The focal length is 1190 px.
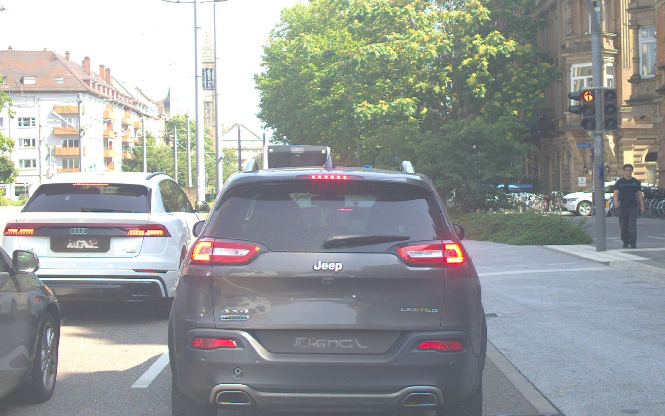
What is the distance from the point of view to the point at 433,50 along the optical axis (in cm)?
7389

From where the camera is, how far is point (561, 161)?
6962 cm

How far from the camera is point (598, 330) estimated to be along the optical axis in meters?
12.1

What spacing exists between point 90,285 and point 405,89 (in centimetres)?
5312

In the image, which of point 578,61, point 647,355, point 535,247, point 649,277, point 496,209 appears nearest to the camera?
point 647,355

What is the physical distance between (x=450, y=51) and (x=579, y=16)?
22.4 feet

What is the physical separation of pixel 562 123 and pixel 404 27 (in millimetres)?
11595

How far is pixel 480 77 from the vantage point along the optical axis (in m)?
62.4

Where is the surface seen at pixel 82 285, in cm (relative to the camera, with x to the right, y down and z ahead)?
(-260, 85, 1246)

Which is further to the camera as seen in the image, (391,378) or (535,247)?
(535,247)

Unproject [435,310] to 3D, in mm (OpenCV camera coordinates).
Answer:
(563, 566, 6325)

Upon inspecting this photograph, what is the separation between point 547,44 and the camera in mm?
68153

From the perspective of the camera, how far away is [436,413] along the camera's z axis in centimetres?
639

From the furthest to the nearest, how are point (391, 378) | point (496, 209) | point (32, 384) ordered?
point (496, 209)
point (32, 384)
point (391, 378)

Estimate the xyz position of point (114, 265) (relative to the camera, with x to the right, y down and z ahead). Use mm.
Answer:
(-2267, 642, 12480)

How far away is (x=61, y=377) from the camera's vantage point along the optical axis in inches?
334

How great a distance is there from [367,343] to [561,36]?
6575 cm

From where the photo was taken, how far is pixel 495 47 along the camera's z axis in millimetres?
61632

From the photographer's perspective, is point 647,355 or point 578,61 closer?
point 647,355

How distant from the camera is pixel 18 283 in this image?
741cm

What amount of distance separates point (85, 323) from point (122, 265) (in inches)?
36.6

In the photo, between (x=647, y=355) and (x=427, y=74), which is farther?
(x=427, y=74)

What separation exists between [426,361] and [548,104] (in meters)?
69.5
